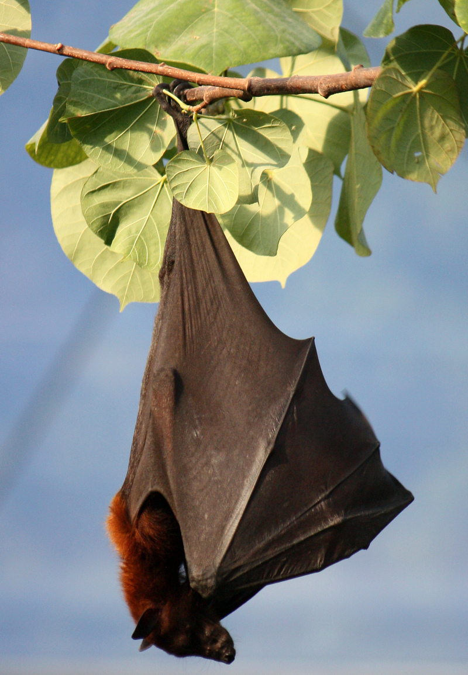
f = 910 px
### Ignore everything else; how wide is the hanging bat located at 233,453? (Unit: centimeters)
Around 16 cm, I'd say.

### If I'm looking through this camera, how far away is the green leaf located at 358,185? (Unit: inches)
It's about 23 in away.

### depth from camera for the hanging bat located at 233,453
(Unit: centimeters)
59 cm from the camera.

